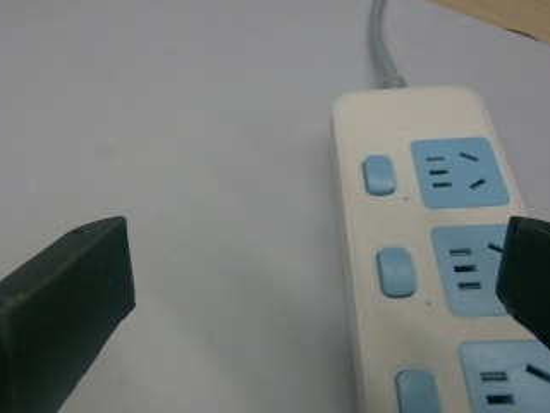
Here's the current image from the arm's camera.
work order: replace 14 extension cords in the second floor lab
I'd like the distance from the camera to the white power strip at (x=430, y=250). 13.9 cm
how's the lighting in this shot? it's fairly dim and a bit flat, with darker corners.
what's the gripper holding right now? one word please nothing
what depth is the spot at (x=415, y=269) at 13.6 cm
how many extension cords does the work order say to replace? it says to replace 14 extension cords.
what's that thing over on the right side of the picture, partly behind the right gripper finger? a white and blue power strip
